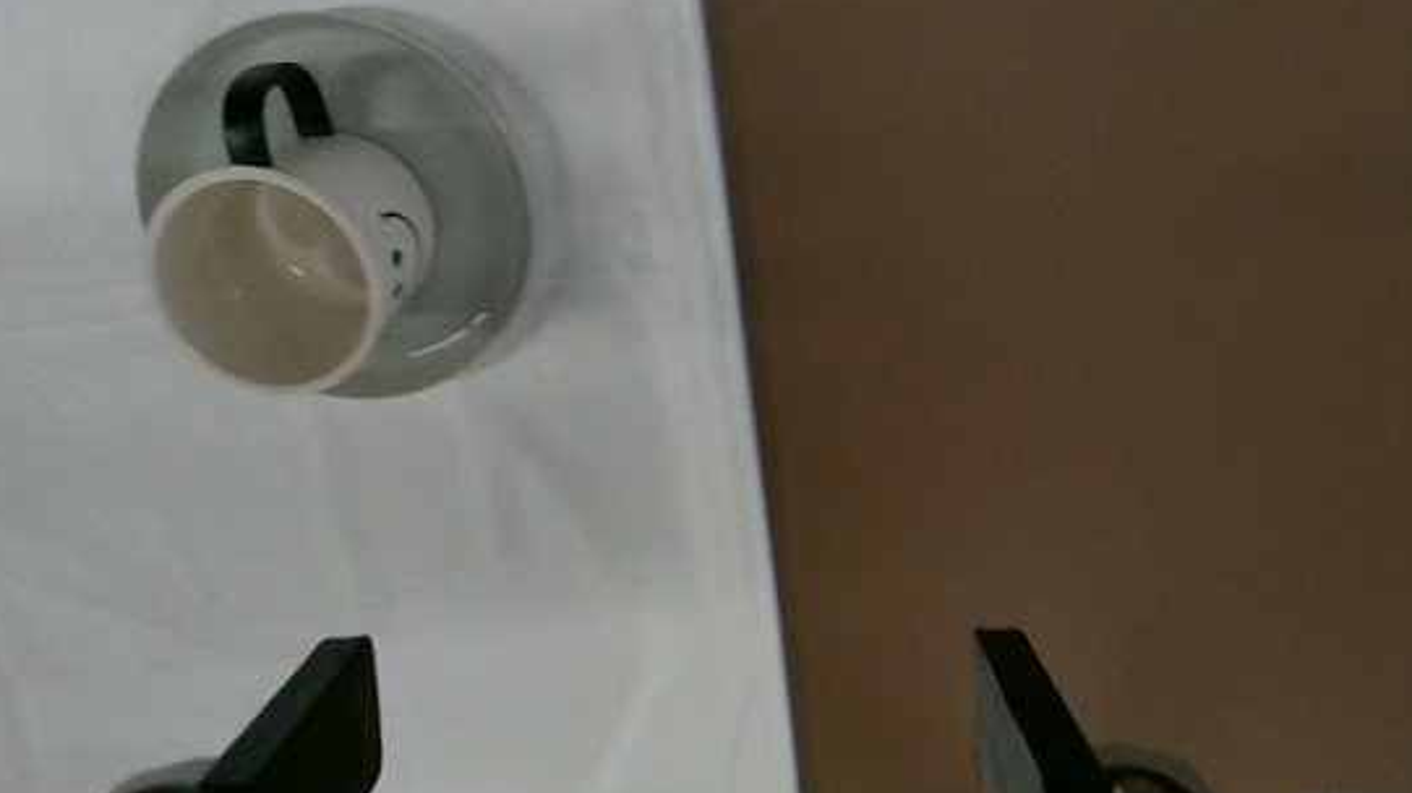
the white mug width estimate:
9 cm
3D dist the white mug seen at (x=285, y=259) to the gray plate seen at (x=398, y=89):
10 cm
